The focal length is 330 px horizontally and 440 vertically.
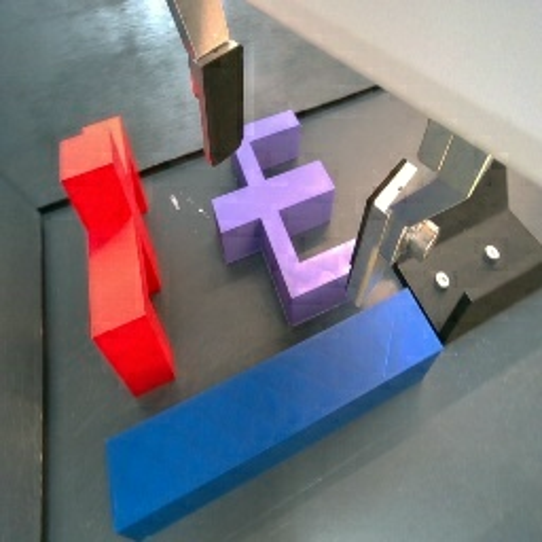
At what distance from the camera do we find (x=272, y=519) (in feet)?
0.645

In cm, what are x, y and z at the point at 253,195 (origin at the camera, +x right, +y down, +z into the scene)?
(-1.0, -4.9, 27.7)

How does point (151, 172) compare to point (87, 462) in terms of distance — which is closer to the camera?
point (87, 462)

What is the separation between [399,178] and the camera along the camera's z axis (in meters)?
0.114

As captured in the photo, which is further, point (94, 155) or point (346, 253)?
point (346, 253)

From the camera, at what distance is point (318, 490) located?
0.203m

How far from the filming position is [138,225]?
0.235 meters

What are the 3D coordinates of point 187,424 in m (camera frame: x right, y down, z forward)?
(-0.044, 0.064, 0.187)

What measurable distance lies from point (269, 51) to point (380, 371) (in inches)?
10.83

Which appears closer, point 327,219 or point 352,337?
point 352,337

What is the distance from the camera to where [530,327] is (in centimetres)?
24.8

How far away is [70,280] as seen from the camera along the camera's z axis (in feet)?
0.922

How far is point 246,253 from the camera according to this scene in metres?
0.285

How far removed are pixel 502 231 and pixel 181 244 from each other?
0.279 meters

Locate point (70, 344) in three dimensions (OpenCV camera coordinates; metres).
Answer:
(-0.150, 0.041, 0.254)

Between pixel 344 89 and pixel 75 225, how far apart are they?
303 millimetres

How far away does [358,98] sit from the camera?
0.387 meters

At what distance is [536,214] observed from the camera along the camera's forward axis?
297 mm

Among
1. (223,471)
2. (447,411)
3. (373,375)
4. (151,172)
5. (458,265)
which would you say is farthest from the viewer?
(151,172)

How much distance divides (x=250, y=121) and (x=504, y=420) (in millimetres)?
295

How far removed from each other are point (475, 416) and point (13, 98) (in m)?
0.423

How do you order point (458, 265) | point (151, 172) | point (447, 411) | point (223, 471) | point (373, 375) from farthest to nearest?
point (151, 172) > point (458, 265) > point (447, 411) > point (373, 375) > point (223, 471)

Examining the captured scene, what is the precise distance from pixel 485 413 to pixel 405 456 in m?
0.062
